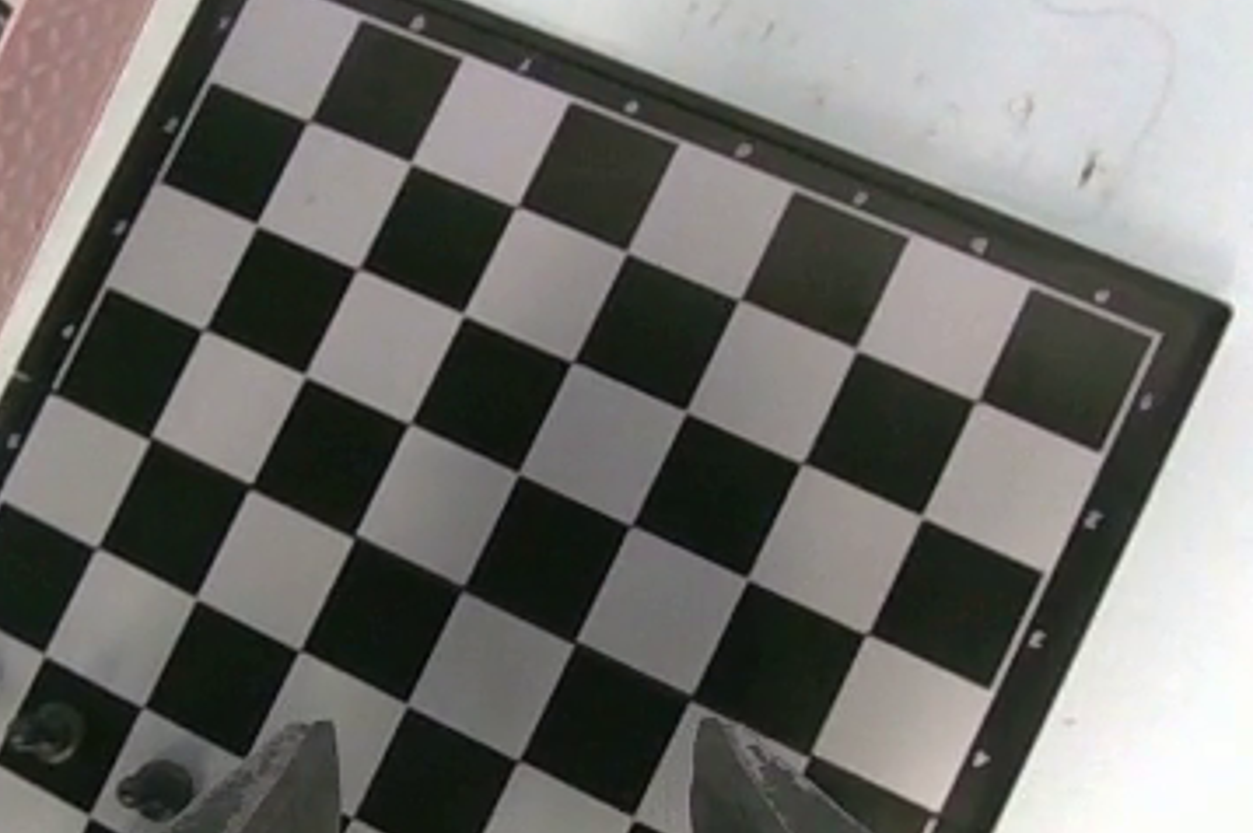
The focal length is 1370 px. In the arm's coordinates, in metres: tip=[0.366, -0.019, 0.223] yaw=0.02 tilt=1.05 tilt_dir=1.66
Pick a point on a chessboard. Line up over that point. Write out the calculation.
Chessboard: pixel (495, 411)
Going straight down, the gripper lands at: (618, 787)
Gap right in the picture ≈ -0.029 m
Gap up in the picture ≈ 0.096 m
Picture right, in the arm's axes = (cos(yaw), sin(yaw)) = (cos(0.02), sin(0.02)) = (1.000, 0.020)
Picture up, in the arm's axes = (-sin(yaw), cos(yaw)) = (-0.020, 1.000)
Move = gap right · picture right + gap up · picture up = -0.029 · (1.000, 0.020) + 0.096 · (-0.020, 1.000) = (-0.031, 0.095) m
Target = tip + move = (0.366, -0.019) + (-0.031, 0.095) = (0.335, 0.076) m
Distance to move = √((-0.031)² + 0.095²) = 0.100 m
Already lined up (within 0.02 m)? 0.100 ≥ 0.02, so no
